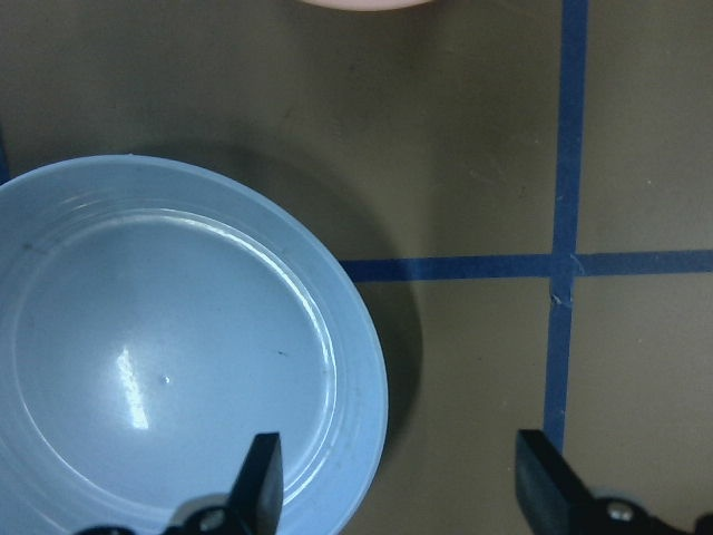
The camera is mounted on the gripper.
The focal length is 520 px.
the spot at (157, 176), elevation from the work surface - 2.0 cm
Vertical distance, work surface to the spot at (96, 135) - 0.0 cm
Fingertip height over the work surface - 7.5 cm
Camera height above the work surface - 21.8 cm
